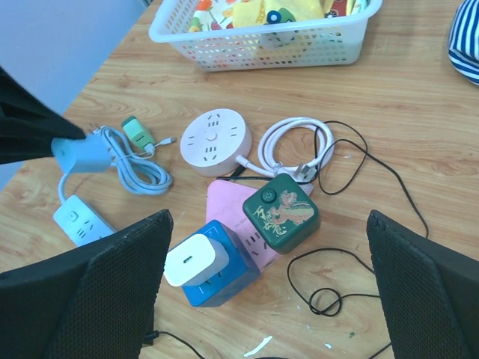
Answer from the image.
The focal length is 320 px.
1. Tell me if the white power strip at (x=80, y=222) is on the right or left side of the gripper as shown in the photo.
Left.
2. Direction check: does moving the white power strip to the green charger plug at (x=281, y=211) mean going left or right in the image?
Right.
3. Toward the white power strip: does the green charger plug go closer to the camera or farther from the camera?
Farther.
